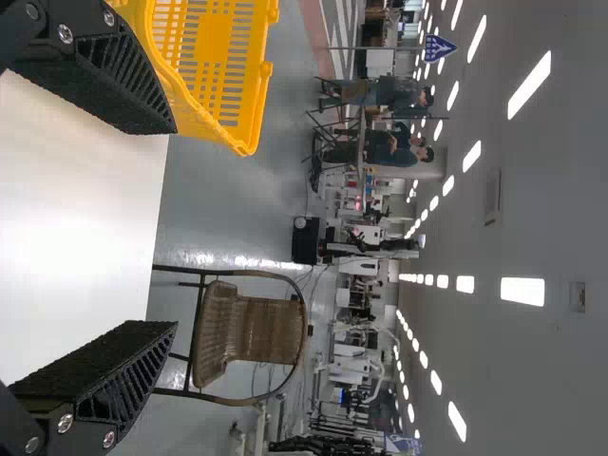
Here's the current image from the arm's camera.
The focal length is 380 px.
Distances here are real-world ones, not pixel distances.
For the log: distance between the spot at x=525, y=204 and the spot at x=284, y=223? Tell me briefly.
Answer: Around 2.75 meters, point to point.
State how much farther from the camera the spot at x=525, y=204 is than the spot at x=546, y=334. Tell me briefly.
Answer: 0.71 meters, approximately.
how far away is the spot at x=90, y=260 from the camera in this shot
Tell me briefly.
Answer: Looks like 0.50 meters.
